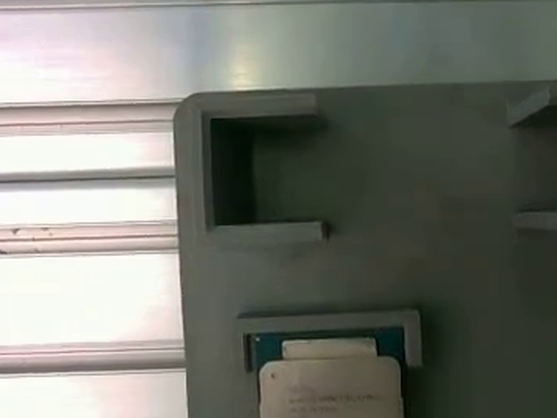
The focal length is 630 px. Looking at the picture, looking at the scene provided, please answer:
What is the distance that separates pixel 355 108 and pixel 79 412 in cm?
13.5

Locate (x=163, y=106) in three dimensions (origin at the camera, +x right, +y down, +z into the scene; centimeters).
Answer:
(-3.7, -3.3, 21.2)

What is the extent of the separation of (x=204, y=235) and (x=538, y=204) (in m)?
0.11

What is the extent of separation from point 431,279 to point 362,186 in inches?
1.47

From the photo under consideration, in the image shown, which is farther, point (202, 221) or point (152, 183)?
point (152, 183)

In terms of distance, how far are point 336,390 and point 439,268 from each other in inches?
1.98

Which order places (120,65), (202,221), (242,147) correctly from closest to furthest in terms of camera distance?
(202,221), (242,147), (120,65)

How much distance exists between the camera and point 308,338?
0.618 feet

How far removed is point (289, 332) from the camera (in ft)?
0.62

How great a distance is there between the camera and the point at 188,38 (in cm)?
21.0

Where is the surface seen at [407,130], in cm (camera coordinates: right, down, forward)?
(4.1, -2.5, 19.6)

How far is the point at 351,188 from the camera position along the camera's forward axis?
19.9cm

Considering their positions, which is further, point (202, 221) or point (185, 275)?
point (185, 275)

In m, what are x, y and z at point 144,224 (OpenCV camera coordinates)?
(-0.043, 0.005, 0.213)

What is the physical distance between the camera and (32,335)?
0.708 ft

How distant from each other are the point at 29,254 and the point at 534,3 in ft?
0.61

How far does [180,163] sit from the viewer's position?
0.21 metres

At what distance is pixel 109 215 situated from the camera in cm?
21.4

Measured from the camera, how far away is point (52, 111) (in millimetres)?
217

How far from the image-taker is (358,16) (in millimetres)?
203

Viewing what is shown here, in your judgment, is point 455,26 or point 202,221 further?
point 455,26

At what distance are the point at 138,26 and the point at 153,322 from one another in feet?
0.32

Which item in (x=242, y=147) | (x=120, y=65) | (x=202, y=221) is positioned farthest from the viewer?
(x=120, y=65)
